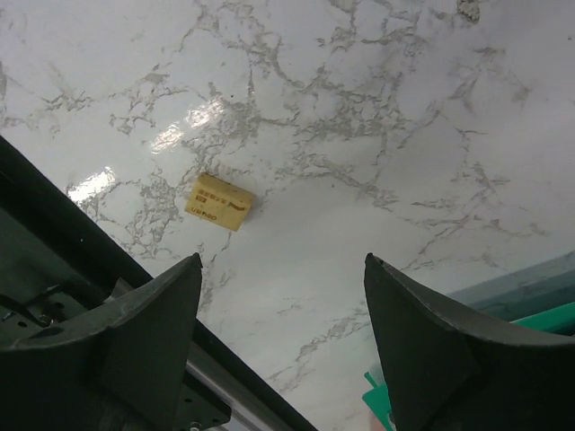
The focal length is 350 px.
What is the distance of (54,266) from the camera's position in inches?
9.19

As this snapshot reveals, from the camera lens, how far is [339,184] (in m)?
0.199

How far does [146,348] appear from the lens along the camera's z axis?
3.57 inches

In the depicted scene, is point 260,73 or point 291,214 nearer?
point 260,73

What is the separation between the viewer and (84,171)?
0.645 feet

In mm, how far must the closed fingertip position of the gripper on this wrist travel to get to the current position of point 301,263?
85

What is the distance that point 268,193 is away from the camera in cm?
20.3

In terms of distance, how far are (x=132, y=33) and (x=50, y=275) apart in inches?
6.81

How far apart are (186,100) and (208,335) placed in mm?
191

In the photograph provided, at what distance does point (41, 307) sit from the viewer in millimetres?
249

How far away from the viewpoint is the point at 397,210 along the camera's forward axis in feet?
0.683

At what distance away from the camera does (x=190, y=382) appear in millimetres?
303

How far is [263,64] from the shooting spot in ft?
0.538

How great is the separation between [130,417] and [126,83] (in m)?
0.148

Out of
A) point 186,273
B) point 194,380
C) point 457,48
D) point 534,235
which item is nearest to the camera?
point 186,273

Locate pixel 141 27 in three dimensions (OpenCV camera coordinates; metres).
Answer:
(-0.065, -0.085, 0.156)

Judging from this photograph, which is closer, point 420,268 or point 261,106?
point 261,106

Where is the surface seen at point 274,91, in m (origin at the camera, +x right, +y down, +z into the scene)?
(-0.006, -0.061, 0.171)

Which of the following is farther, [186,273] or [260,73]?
[260,73]

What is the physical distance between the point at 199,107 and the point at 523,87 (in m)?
0.158

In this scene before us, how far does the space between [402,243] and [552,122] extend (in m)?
0.101

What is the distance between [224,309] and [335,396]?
14.9 centimetres

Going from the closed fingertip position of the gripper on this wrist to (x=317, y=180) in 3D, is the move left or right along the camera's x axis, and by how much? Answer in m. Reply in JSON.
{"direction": "right", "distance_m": 0.020}

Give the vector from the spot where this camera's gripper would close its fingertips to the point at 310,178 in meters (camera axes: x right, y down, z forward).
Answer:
(0.016, -0.042, 0.048)

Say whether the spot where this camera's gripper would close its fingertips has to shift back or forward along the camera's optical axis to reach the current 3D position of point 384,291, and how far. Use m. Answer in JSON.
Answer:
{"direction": "back", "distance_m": 0.032}

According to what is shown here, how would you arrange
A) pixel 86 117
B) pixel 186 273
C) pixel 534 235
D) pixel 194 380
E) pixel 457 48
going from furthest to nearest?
pixel 194 380
pixel 534 235
pixel 86 117
pixel 457 48
pixel 186 273

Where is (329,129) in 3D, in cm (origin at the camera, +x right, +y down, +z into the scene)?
(2.2, -4.5, 18.1)
